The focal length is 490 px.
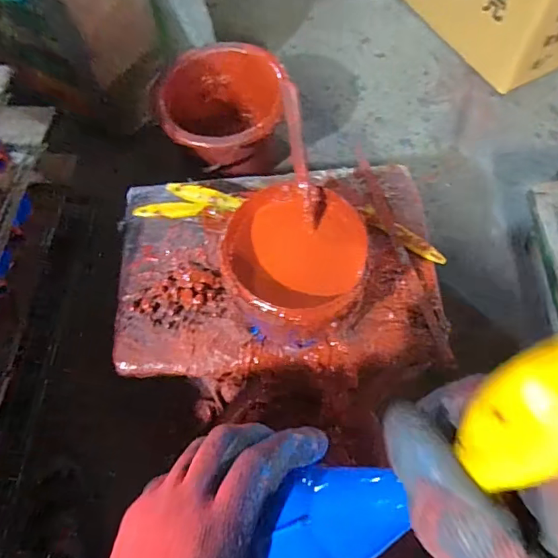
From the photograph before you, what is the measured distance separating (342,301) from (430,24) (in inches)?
33.06

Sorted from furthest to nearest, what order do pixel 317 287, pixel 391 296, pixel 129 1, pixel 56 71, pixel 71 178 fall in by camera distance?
pixel 56 71, pixel 71 178, pixel 129 1, pixel 391 296, pixel 317 287

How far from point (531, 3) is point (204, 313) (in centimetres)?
72.9

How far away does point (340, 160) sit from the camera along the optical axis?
0.913 metres

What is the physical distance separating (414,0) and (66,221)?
84.1 centimetres

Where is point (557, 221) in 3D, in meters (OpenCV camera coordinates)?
(0.394, -0.081, 0.696)

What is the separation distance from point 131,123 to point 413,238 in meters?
0.617

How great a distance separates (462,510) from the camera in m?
0.140

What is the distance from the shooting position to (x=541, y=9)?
2.616ft

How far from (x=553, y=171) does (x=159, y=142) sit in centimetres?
74.8

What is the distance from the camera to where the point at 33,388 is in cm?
74.9

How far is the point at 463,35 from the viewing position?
0.966 meters

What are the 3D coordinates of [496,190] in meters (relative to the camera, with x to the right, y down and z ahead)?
(0.384, -0.156, 0.868)

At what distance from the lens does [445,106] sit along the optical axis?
3.121 feet

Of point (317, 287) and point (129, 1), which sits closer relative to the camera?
point (317, 287)

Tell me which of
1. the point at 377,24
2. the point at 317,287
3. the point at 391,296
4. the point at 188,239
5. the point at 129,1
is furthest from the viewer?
the point at 377,24

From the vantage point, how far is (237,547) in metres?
0.208

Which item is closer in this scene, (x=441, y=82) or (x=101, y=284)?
(x=101, y=284)

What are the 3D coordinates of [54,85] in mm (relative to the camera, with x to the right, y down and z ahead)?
(-450, -388, 985)

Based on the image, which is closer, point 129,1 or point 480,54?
point 129,1

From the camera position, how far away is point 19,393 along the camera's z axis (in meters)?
0.733

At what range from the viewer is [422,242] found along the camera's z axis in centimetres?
61.0

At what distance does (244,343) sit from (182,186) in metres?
0.224
